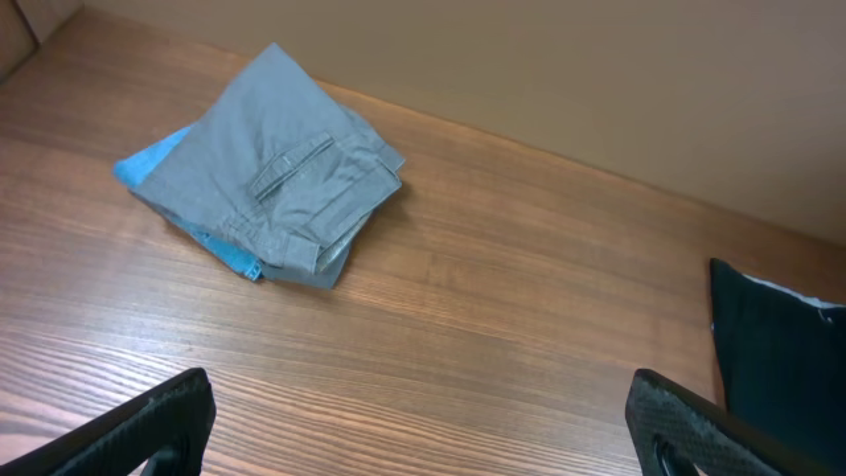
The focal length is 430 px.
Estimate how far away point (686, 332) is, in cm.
67.5
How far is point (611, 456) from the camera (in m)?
0.545
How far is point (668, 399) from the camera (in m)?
0.080
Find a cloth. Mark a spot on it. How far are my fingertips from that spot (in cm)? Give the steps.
Where the fingertips would meet: pixel (419, 390), depth ≈ 9.5 cm
Cloth: pixel (286, 187), depth ≈ 53.3 cm
Ahead = object depth - fingertip depth = 53.3 - 9.5 = 43.8 cm
Right of the fingertips ≈ -17.0 cm
Down from the fingertips ≈ -9.8 cm
Total distance = √(ahead² + right² + down²) = √(43.8² + (-17.0)² + (-9.8)²) = 48.0 cm
